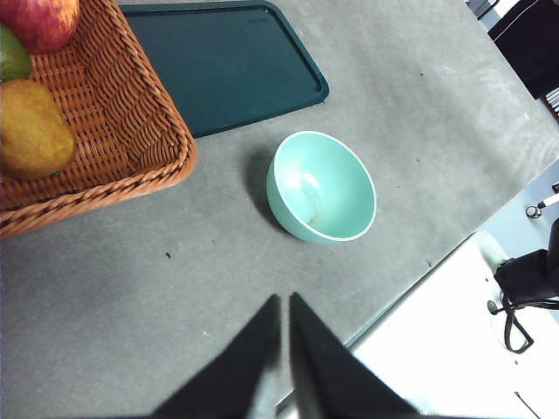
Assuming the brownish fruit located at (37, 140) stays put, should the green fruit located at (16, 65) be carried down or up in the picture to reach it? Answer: Down.
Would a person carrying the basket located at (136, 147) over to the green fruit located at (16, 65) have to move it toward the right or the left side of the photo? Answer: Left.
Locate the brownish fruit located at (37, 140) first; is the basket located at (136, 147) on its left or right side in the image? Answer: Right.
